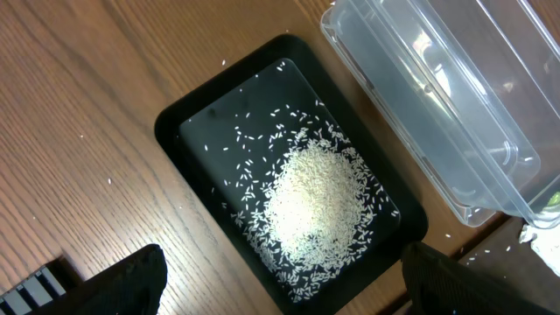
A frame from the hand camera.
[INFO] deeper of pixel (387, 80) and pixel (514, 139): Pixel (514, 139).
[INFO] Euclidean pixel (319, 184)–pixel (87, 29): 314mm.
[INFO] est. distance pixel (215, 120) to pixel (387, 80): 199mm.
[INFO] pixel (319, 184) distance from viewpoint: 334mm.
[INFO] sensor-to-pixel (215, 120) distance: 324mm.
